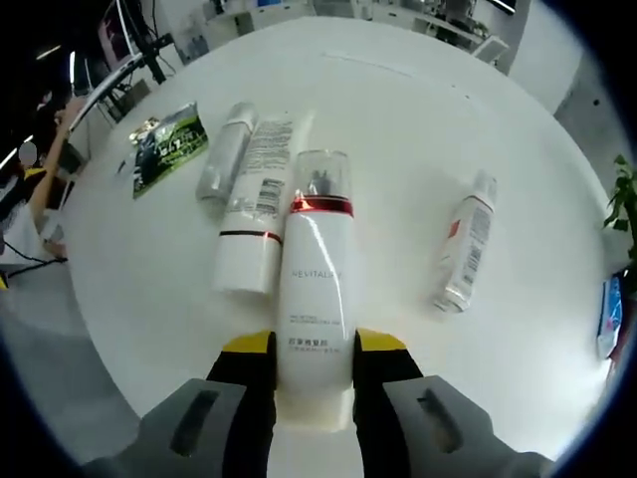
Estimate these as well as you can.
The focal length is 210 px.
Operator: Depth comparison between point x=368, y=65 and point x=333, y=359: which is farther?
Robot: Point x=368, y=65
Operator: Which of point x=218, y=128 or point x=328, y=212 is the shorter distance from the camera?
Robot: Point x=328, y=212
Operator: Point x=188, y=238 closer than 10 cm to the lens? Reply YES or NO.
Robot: NO
